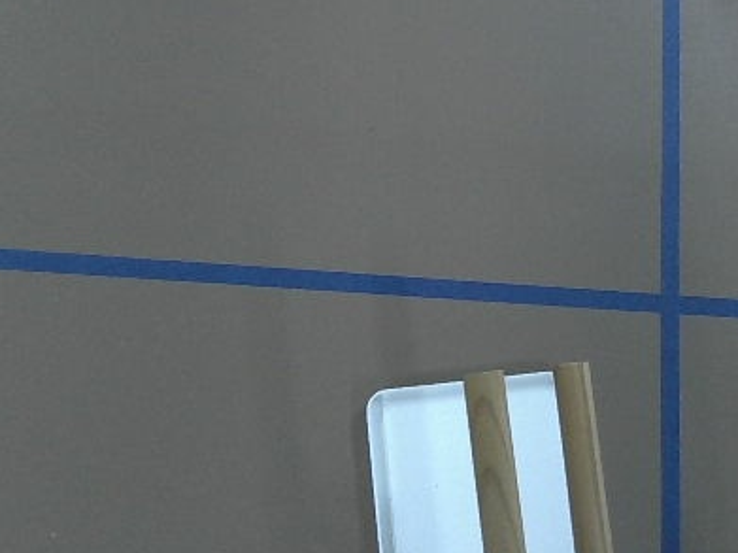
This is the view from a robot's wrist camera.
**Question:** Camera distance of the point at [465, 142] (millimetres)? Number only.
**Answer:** 458

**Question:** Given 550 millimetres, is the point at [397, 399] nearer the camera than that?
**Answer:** Yes

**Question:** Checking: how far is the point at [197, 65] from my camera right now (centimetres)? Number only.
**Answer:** 45.6

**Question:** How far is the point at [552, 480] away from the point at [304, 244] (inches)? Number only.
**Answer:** 6.7

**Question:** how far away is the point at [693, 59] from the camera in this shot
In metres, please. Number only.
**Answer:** 0.473

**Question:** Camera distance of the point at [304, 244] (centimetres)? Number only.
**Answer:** 44.5

